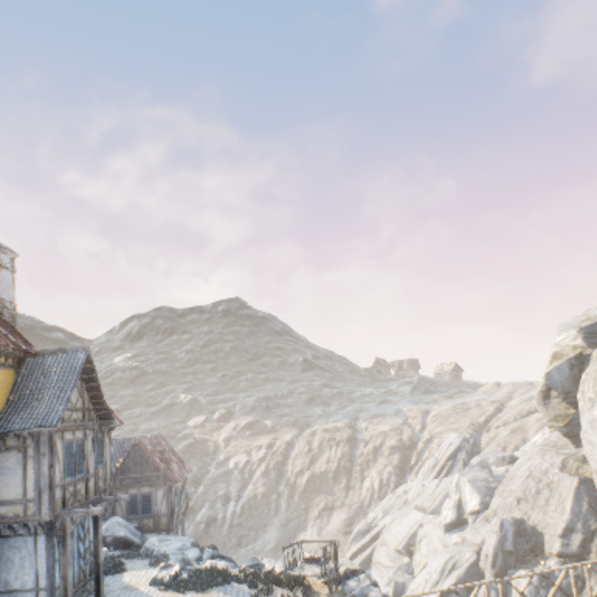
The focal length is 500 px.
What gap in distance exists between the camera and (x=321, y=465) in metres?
63.4

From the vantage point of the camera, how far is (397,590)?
37127 millimetres

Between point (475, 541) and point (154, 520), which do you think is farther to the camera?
point (475, 541)

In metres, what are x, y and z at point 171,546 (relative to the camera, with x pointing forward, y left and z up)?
(25.35, 6.87, -13.49)

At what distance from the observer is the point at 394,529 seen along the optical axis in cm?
4485

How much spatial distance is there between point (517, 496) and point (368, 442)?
3253 cm

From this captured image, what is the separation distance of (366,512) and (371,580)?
37.6 metres

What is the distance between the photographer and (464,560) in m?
34.5

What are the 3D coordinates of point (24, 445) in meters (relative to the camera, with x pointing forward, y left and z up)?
(16.09, 9.35, -5.09)

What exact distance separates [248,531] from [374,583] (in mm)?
38678

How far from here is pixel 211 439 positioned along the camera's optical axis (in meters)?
75.7

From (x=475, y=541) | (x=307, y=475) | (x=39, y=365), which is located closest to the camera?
(x=39, y=365)

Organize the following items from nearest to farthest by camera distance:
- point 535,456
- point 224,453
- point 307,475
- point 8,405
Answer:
point 8,405 < point 535,456 < point 307,475 < point 224,453

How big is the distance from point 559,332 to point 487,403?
3916cm

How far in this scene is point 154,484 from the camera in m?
31.0

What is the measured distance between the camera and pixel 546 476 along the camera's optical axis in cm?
3510

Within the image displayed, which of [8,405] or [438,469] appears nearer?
[8,405]

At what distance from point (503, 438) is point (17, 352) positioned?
53736mm

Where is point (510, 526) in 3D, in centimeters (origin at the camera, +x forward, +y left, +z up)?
(3274, -1423, -1552)

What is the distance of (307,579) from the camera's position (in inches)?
766

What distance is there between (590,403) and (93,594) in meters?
29.7

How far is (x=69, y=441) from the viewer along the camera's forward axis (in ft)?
57.8

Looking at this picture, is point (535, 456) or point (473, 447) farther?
point (473, 447)
